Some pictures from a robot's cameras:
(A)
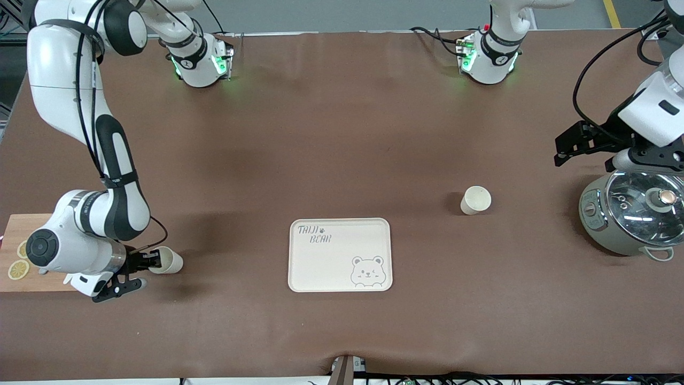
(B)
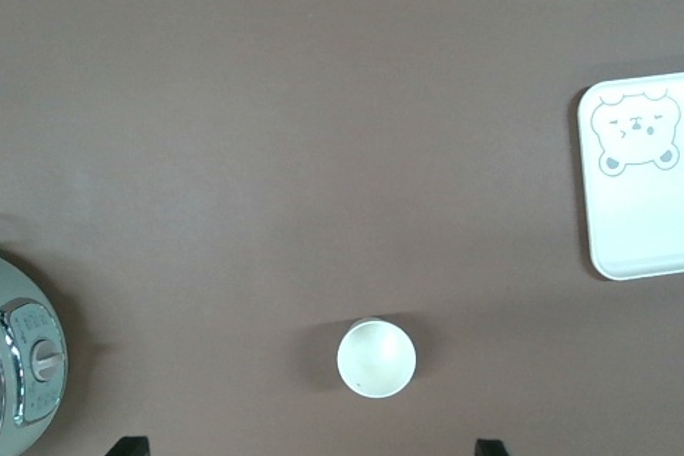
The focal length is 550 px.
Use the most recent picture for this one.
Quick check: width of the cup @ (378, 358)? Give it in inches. Best guess: 3.2 inches.
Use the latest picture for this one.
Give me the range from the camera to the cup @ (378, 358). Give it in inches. It's about 23.1 inches away.
